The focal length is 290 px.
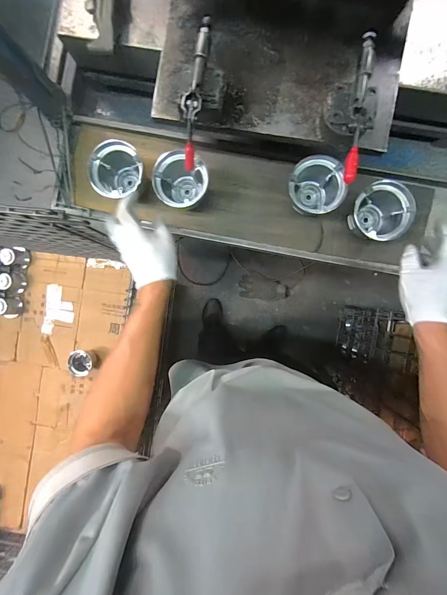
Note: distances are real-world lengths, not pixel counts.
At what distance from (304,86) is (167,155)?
0.761ft

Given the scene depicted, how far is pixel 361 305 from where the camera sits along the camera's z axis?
1298 millimetres

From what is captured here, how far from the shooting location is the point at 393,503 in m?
0.188

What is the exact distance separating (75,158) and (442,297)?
664 millimetres

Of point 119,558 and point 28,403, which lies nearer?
point 119,558

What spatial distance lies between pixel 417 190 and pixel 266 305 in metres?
0.852

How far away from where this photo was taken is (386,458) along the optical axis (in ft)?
0.776

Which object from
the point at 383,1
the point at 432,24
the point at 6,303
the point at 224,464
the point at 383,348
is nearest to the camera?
the point at 224,464

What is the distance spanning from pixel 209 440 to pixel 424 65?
0.634 metres

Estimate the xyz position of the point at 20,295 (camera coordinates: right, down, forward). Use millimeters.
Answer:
(-810, -9, 1144)

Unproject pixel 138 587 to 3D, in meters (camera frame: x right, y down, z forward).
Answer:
(-0.045, 0.154, 0.152)

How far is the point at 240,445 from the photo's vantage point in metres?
0.235

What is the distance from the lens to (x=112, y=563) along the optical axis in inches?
6.09

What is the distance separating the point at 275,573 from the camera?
0.152 metres

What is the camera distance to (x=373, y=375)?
3.021 ft

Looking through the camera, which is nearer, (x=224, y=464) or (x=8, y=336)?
(x=224, y=464)

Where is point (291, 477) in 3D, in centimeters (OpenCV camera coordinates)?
(4.9, 13.0, 20.8)

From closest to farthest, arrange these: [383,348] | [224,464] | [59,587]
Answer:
[59,587] → [224,464] → [383,348]

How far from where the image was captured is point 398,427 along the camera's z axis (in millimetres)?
753

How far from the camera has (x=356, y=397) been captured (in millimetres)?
1035

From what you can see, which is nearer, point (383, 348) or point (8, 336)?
point (383, 348)

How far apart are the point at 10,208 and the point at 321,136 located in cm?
52.9

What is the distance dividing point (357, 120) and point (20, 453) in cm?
154.5
